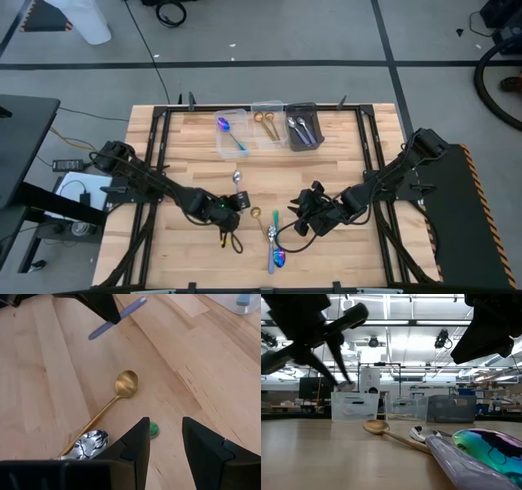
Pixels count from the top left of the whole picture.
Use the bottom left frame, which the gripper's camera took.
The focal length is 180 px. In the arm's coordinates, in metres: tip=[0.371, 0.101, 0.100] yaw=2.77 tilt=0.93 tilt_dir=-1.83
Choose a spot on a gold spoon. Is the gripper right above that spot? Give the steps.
Gold spoon: at (124, 385)
Where the gripper would land: (175, 460)
Gap right in the image ≈ -0.064 m
Gap up in the image ≈ 0.101 m
Image right, in the arm's axes = (cos(yaw), sin(yaw)) = (cos(2.77), sin(2.77)) = (-0.932, 0.363)
Image up, in the arm's axes = (-sin(yaw), cos(yaw)) = (-0.363, -0.932)
Move = gap right · image right + gap up · image up = -0.064 · (-0.932, 0.363) + 0.101 · (-0.363, -0.932) = (0.023, -0.117) m
Target = tip + move = (0.371, 0.101) + (0.023, -0.117) = (0.394, -0.016) m
Length of the move = √(0.023² + (-0.117)²) = 0.119 m
Lined up (within 0.02 m)? 0.119 ≥ 0.02, so no
